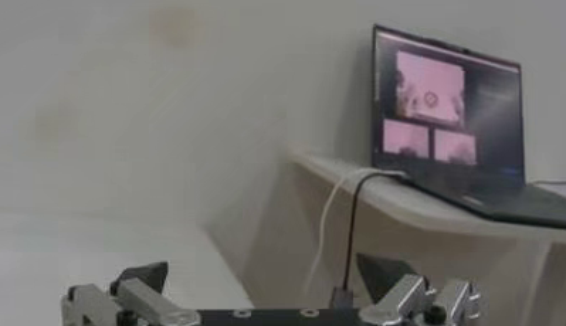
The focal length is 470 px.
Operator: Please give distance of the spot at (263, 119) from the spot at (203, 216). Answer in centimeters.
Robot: Best guess: 20.1 centimeters.
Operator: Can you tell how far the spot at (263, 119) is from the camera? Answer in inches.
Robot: I'd estimate 33.0 inches.
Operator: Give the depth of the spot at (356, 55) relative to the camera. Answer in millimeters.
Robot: 894 millimeters from the camera.
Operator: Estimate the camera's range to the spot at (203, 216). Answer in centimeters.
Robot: Roughly 82.0 centimeters.
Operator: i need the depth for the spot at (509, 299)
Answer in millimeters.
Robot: Estimated at 1125 millimeters.
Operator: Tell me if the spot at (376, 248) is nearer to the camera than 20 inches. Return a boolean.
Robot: False
